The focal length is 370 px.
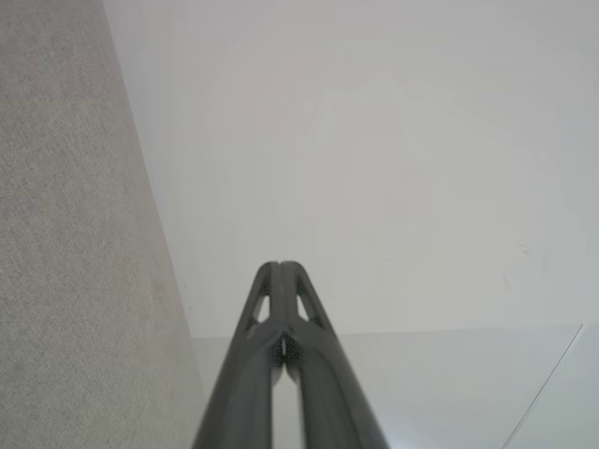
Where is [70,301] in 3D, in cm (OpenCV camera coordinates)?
(-13.7, 4.6, 21.8)

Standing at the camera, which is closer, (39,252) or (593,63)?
(39,252)

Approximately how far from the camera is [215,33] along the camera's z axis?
454 millimetres

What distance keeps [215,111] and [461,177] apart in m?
0.37

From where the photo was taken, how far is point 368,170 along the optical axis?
549mm

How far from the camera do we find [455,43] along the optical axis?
0.47 m

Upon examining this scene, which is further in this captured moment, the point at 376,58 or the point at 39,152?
the point at 376,58

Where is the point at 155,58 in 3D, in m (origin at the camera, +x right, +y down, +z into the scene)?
(-0.185, -0.215, 0.465)

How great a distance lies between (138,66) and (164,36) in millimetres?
53

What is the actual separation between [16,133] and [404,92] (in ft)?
1.43

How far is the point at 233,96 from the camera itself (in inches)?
19.48

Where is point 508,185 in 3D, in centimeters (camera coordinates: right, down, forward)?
(31.4, -6.0, 57.5)

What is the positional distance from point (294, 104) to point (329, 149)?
3.23 inches

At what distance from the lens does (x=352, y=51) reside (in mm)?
462

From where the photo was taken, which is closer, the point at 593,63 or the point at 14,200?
the point at 14,200

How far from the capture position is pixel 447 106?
0.50 meters

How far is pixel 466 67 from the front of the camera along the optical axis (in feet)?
1.58

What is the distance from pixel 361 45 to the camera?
45.7 centimetres

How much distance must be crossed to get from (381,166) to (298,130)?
5.11 inches

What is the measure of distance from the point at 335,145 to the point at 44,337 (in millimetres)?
424

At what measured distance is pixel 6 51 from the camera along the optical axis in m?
0.17
